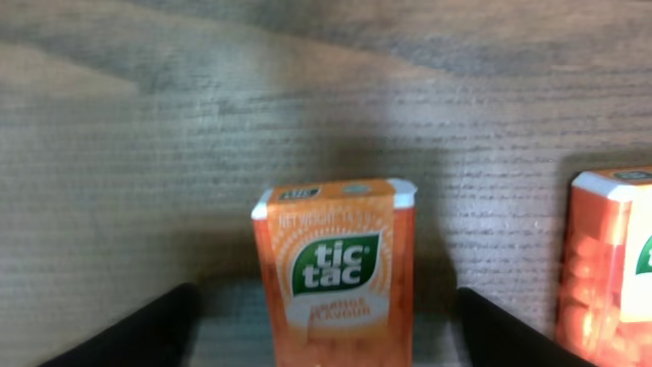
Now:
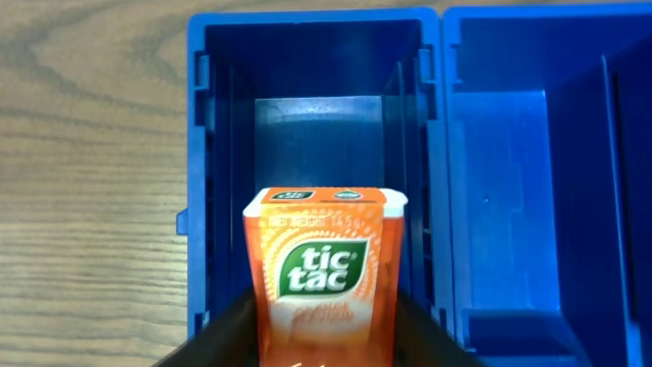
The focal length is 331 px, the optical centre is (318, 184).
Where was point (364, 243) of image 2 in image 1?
moved
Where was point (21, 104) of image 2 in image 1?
out of view
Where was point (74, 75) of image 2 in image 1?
out of view
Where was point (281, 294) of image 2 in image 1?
moved
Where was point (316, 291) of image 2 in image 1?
moved
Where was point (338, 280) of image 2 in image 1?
moved
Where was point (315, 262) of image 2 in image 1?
moved
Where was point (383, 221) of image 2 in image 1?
moved
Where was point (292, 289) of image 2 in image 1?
moved
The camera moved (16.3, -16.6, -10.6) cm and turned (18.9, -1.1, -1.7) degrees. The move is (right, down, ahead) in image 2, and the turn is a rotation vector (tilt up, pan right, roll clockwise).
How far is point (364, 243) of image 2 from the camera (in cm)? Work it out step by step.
Match in image 1: it moved, so can't triangulate
Depth: about 7.7 cm
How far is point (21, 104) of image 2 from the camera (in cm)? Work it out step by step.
Match in image 1: out of view, so can't triangulate
Depth: about 20.9 cm
